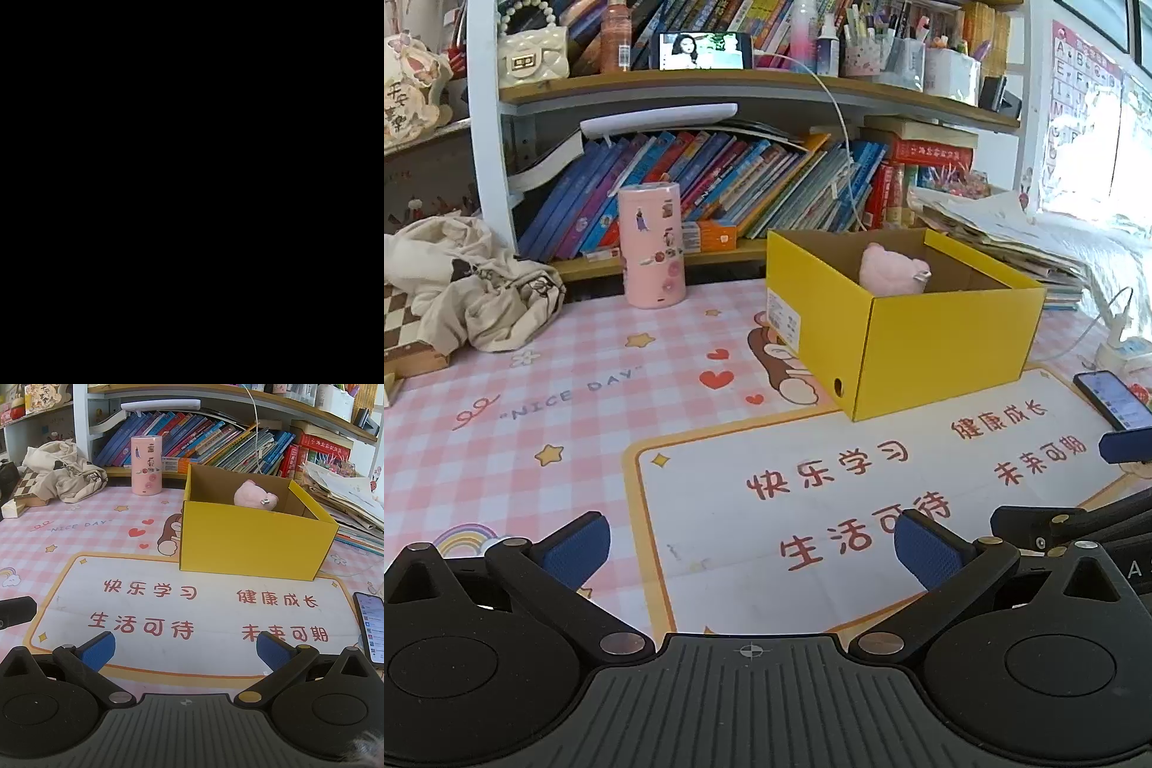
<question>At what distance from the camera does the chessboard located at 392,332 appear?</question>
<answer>15.9 in.</answer>
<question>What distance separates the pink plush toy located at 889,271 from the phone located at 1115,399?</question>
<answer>12.8 in.</answer>
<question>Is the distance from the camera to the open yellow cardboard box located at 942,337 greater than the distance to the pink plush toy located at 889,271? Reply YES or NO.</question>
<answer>NO.</answer>
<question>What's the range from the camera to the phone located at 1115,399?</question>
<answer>16.4 in.</answer>
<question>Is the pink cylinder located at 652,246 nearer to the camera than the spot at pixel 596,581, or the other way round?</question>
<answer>The spot at pixel 596,581.</answer>
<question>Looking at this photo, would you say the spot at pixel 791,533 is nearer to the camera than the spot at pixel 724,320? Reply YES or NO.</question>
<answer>YES.</answer>
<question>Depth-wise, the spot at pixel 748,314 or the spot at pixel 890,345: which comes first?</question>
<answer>The spot at pixel 890,345.</answer>
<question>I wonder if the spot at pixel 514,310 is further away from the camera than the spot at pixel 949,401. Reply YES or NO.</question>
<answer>YES.</answer>
